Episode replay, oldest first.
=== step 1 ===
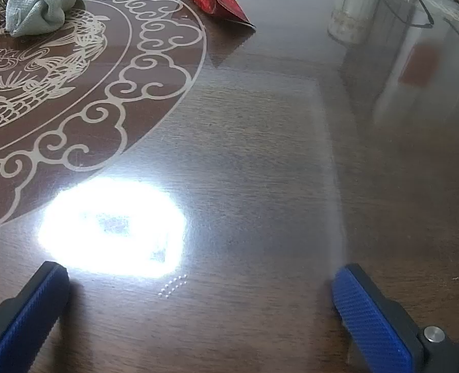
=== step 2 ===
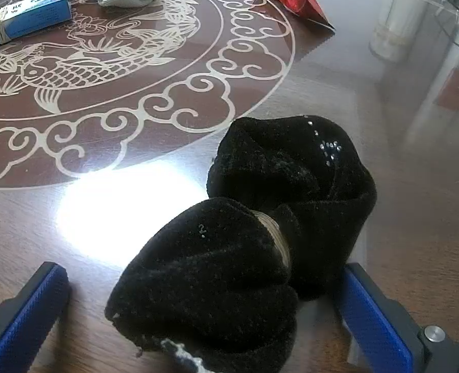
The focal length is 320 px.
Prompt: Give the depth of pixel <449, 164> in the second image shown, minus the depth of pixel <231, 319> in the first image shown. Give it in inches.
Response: 2.1in

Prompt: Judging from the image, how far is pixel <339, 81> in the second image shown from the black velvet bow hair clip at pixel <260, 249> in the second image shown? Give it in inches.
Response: 6.1in

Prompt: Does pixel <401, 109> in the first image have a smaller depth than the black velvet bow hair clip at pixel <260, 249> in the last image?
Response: nope

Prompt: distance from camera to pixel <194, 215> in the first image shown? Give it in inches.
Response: 5.1in

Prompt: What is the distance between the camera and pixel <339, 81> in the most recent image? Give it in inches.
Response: 7.6in

